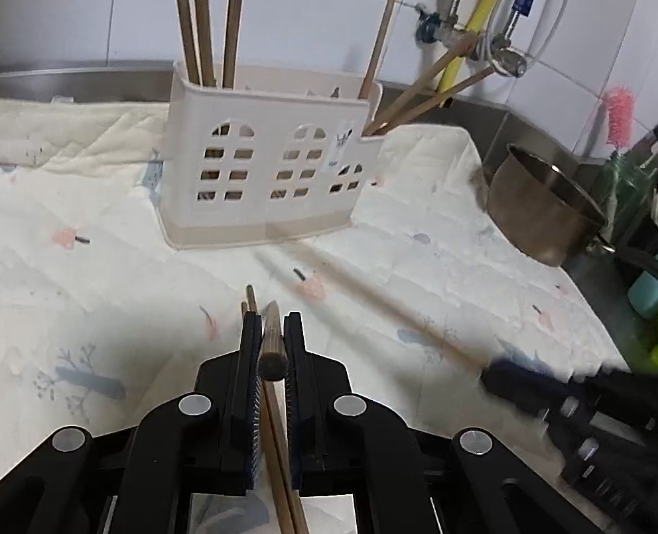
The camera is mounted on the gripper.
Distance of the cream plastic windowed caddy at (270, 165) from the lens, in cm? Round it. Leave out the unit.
30
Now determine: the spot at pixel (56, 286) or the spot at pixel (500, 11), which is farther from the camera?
spot at pixel (500, 11)
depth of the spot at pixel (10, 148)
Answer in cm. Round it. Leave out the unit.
26
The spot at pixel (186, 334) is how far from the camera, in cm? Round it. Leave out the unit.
27
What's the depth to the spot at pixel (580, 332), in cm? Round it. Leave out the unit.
42
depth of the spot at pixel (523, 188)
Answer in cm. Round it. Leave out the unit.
47
